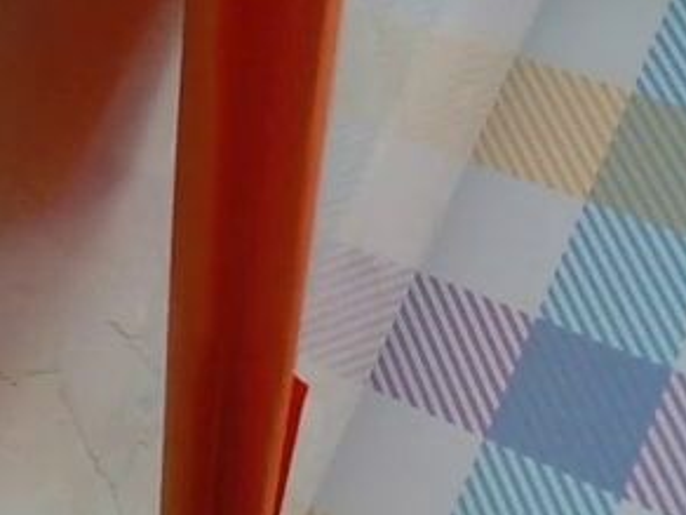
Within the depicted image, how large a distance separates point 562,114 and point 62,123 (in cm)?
59.8

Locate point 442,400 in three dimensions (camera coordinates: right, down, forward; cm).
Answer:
(6.4, 9.5, 62.7)

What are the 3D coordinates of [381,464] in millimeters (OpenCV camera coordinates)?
(24, 136, 615)

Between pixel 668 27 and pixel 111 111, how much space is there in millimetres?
636

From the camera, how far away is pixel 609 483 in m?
0.61

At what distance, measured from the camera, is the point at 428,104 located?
0.39m

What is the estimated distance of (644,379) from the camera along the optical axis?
2.053ft

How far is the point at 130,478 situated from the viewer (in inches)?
8.17

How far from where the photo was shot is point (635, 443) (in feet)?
2.02

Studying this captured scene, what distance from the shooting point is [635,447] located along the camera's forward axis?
613mm

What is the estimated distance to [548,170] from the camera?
67.3 centimetres

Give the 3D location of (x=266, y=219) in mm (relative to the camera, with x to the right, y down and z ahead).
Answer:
(-5, -2, 56)

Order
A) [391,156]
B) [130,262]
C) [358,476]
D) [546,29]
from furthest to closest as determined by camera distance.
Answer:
[546,29] → [358,476] → [391,156] → [130,262]

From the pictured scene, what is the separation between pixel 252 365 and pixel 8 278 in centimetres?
7.8

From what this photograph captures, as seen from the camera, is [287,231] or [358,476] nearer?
[287,231]

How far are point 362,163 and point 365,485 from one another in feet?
1.14

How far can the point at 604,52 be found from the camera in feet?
2.29

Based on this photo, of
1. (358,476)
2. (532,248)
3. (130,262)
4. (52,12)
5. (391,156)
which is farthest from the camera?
(532,248)

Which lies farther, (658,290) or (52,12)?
(658,290)

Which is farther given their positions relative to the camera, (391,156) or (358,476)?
(358,476)

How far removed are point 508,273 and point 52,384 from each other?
0.53m

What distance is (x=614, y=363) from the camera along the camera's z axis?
24.80 inches

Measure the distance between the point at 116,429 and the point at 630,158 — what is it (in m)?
0.55
